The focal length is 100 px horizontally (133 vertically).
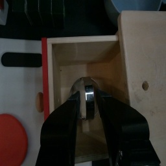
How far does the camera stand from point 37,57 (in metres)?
0.184

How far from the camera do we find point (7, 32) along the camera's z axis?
0.594ft

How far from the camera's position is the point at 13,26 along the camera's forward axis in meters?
0.183
